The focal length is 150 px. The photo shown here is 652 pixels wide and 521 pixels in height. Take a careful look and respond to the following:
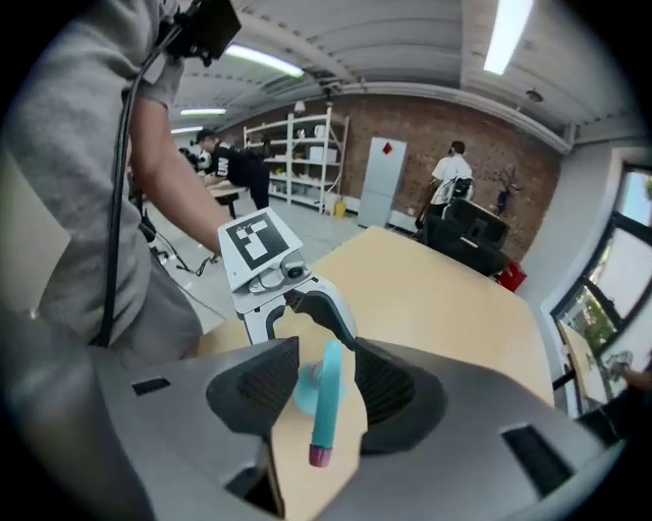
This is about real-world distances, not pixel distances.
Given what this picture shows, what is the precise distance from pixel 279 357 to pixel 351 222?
301.3 centimetres

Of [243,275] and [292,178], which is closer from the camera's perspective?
[243,275]

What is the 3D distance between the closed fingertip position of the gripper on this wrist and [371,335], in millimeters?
288

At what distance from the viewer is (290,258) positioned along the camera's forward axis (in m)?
0.177

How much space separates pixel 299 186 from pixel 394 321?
383.4cm

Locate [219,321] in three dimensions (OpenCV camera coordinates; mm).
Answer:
(-926, 513, 1146)

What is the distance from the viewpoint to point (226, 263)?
15.0 cm

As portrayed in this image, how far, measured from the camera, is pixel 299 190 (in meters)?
3.596

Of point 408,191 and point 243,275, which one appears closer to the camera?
point 243,275

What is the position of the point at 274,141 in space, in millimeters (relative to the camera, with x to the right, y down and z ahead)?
(-1152, -2733, 2867)

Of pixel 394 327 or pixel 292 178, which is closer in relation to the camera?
pixel 394 327

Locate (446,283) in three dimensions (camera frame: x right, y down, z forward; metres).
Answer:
(0.481, 0.083, 0.517)

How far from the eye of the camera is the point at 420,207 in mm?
2480

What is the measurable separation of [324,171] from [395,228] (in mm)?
1738

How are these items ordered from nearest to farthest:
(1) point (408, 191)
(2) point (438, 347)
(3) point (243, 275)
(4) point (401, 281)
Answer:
1. (3) point (243, 275)
2. (2) point (438, 347)
3. (4) point (401, 281)
4. (1) point (408, 191)

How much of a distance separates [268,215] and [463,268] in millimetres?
881

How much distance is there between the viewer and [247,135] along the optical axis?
333.0 cm

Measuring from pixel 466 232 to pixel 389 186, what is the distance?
1890mm

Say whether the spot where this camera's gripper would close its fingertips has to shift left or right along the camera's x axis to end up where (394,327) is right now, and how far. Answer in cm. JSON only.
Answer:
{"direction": "right", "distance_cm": 18.6}

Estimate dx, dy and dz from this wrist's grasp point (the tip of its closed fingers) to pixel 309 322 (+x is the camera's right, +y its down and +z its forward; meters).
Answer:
(-0.033, 0.094, 0.259)

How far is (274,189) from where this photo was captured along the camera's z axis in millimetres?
3597

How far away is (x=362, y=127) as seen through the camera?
7.735ft

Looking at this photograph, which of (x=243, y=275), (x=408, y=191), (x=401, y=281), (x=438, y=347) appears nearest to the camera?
(x=243, y=275)

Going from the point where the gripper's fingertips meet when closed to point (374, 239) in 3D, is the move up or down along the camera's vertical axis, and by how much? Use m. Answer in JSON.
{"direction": "up", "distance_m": 0.162}

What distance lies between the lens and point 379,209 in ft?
7.963

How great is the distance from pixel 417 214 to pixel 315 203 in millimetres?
2055

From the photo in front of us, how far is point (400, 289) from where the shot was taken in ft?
1.536
